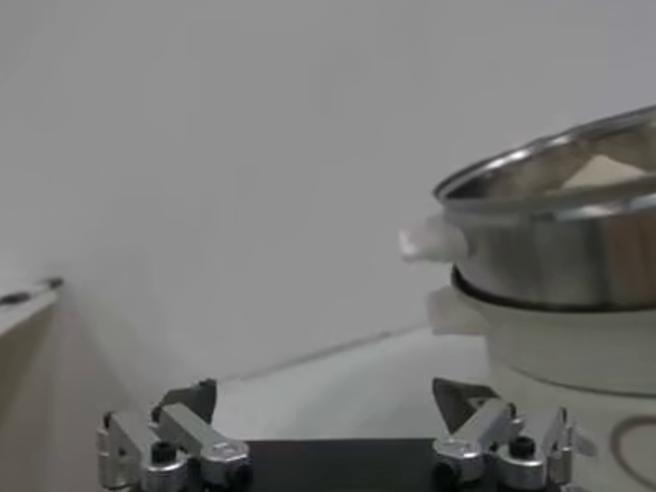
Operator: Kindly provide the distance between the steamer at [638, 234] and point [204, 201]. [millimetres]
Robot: ~553 millimetres
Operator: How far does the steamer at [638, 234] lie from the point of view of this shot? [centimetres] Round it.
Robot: ~28 centimetres
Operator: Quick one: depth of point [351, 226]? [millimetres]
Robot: ~736 millimetres
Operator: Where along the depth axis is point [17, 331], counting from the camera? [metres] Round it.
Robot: ~0.76 metres
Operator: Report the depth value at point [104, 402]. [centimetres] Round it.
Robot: ~78 centimetres
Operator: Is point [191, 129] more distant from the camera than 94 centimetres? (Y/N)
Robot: N
